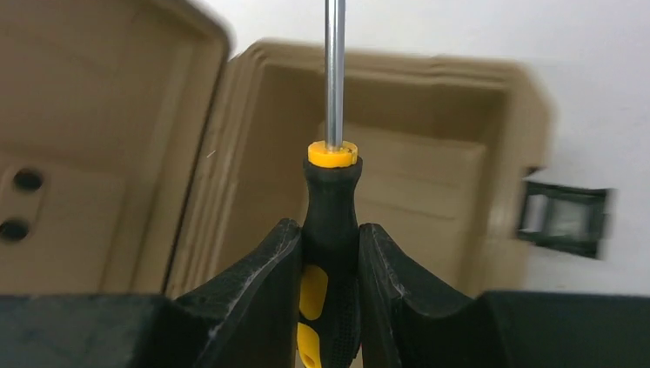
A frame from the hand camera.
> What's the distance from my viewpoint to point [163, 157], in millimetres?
Roughly 301 mm.
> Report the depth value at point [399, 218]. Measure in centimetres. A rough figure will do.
Somewhere near 42 cm.
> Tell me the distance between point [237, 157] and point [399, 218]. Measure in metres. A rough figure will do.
~0.20 m
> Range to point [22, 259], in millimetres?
I'd estimate 225 mm.
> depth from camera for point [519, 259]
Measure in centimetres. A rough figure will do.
I'd estimate 25 cm.
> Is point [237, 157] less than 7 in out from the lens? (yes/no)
no
